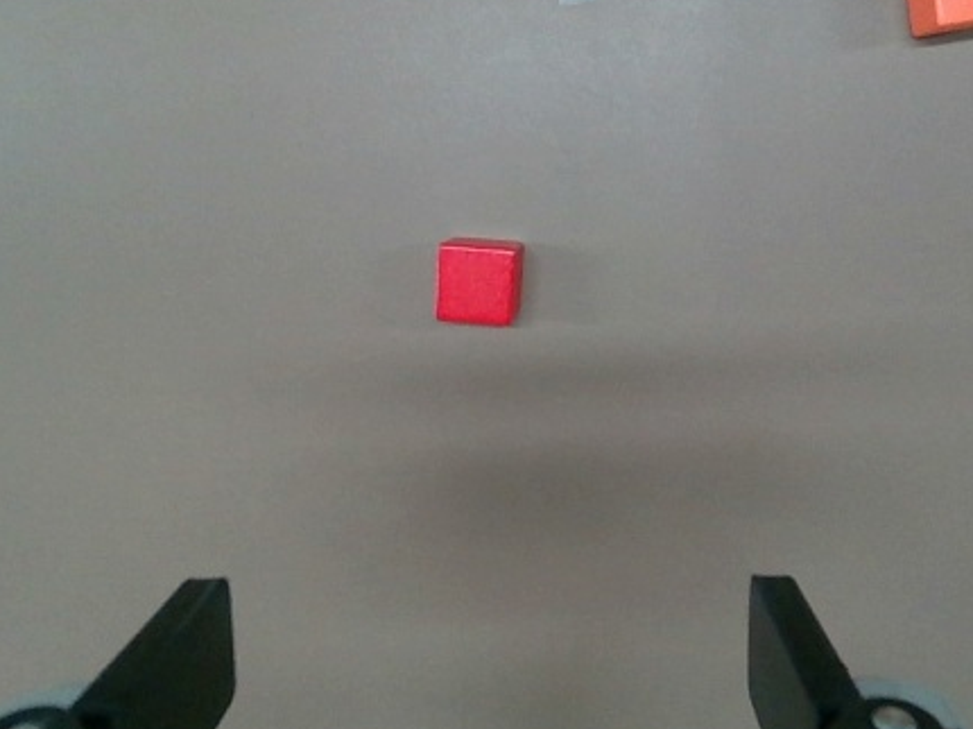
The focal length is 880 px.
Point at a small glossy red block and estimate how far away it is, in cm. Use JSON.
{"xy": [478, 272], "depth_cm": 54.7}
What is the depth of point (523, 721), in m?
0.638
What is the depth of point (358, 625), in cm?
63.8
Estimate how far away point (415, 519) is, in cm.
62.5
